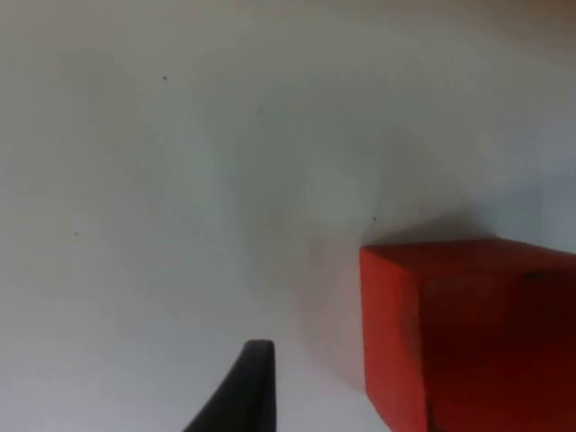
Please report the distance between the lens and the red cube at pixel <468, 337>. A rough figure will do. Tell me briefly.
Looks like 13 cm.
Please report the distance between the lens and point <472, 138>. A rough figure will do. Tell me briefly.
Looks like 18 cm.
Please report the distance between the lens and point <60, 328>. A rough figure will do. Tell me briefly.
Looks like 16 cm.
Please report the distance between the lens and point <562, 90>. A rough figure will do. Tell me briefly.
Looks like 18 cm.
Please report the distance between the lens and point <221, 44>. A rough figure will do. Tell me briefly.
Looks like 17 cm.
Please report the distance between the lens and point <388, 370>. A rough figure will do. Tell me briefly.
Looks like 15 cm.
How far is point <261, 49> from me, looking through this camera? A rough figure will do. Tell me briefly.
17 cm.
